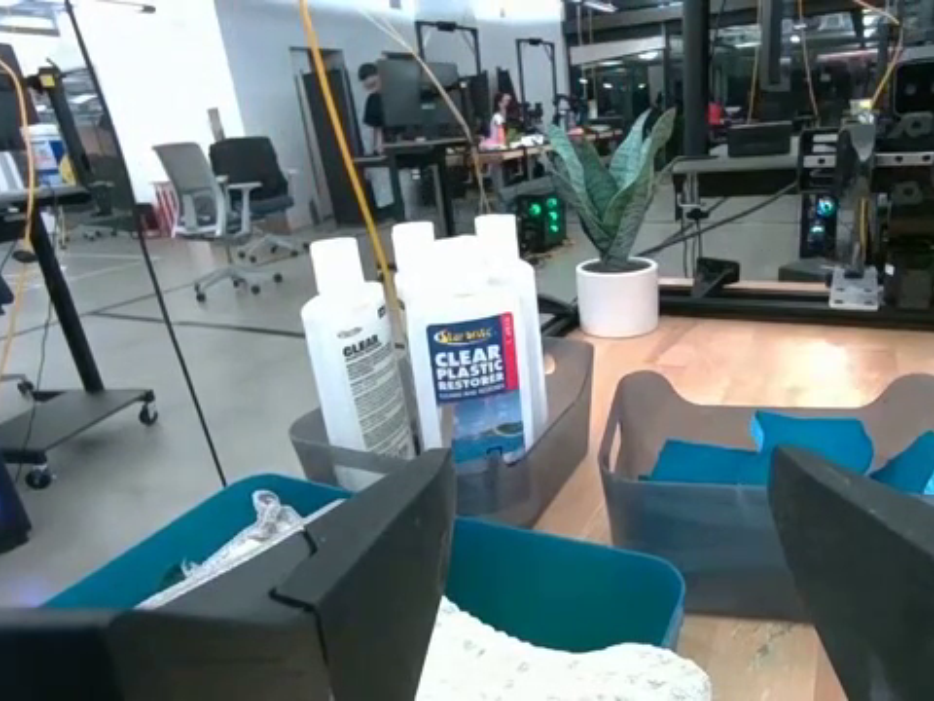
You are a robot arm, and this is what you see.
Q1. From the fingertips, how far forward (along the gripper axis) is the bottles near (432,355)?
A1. 22.5 centimetres

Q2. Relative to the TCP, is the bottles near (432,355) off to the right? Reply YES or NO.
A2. NO

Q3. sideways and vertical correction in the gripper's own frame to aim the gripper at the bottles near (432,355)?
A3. 7.4 centimetres to the left; 6.0 centimetres down

